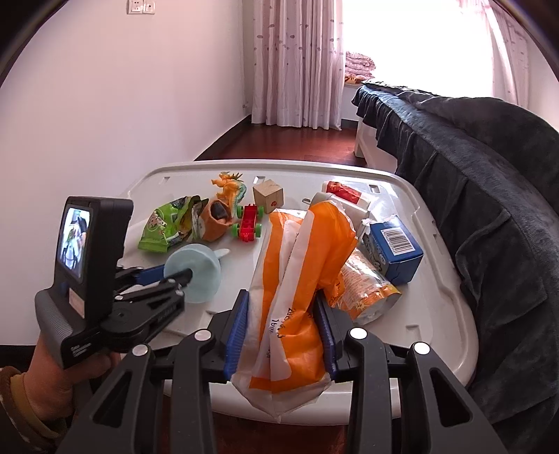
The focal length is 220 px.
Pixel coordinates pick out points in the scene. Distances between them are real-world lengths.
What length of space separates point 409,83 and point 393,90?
145.3 cm

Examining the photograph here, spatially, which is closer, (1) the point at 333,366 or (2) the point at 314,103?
(1) the point at 333,366

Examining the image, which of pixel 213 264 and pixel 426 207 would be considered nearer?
pixel 213 264

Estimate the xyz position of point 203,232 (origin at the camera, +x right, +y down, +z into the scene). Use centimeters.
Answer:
(-10.9, -1.3, 28.6)

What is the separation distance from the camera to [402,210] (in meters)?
0.345

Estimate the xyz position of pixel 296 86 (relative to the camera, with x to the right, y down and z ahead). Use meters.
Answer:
(0.127, -1.311, 1.454)

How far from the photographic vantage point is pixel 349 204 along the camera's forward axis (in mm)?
279

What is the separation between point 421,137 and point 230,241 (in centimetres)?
46.1

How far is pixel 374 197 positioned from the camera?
36.7 centimetres

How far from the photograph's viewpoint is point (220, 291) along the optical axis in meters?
0.239

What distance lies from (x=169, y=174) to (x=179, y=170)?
24 millimetres

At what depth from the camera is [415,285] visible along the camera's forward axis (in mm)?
237

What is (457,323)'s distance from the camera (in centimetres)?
18.9

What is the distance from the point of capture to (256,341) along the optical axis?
94 millimetres

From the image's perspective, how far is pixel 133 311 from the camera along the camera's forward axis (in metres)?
0.117

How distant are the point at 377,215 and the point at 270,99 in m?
1.762

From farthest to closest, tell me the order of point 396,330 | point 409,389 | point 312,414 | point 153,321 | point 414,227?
1. point 414,227
2. point 396,330
3. point 312,414
4. point 153,321
5. point 409,389
